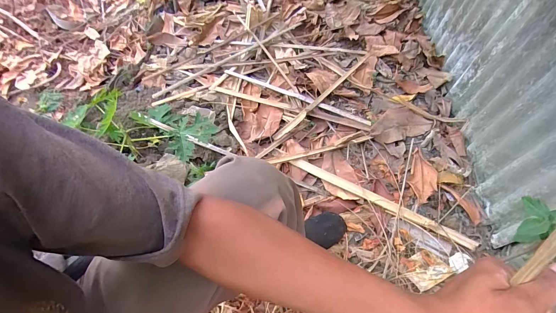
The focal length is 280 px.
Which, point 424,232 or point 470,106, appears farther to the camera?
point 470,106

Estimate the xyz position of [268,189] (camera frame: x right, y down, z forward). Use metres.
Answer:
(-0.011, 0.038, 0.326)

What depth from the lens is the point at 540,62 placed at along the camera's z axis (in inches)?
26.52

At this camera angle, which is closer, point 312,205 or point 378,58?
point 312,205

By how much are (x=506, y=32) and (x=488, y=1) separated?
0.174m

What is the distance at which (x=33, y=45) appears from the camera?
1622 mm

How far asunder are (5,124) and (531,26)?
104.1cm

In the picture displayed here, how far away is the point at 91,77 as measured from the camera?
1512 mm

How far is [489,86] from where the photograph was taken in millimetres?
837

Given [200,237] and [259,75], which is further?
[259,75]

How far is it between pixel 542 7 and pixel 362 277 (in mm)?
880

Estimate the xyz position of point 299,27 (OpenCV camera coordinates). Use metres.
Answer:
(0.098, -0.602, 1.297)

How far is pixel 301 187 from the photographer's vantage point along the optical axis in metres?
0.834

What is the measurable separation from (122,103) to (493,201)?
4.060 ft

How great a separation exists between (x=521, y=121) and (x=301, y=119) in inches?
23.33

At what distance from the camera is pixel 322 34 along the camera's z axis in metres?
1.282

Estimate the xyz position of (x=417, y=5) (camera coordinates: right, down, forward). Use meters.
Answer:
(0.707, -0.765, 1.408)

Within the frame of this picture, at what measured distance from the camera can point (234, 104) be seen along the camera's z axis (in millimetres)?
1019

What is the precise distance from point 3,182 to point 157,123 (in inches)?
29.00

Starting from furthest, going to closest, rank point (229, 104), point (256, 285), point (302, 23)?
point (302, 23) > point (229, 104) > point (256, 285)

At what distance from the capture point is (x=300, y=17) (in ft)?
4.350

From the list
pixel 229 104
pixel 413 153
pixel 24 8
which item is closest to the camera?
pixel 413 153

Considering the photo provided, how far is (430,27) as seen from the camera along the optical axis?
4.147 feet
